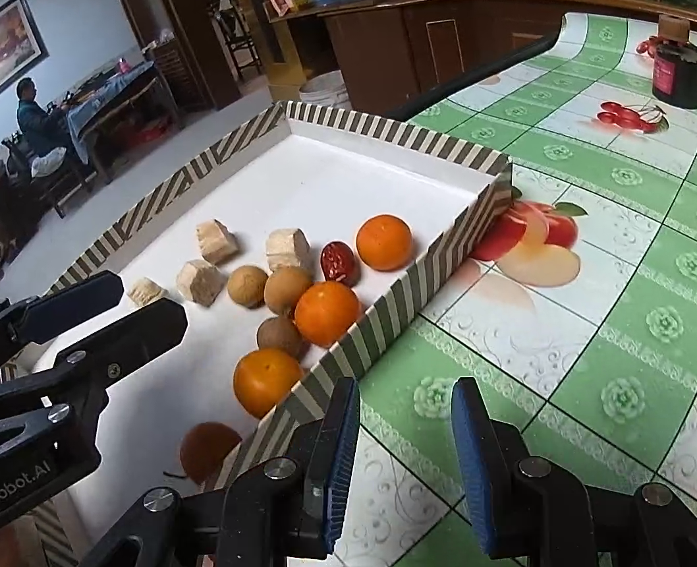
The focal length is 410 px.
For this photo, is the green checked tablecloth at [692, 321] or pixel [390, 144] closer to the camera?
green checked tablecloth at [692, 321]
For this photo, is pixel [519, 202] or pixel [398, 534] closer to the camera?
pixel [398, 534]
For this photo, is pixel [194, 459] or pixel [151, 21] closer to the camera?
pixel [194, 459]
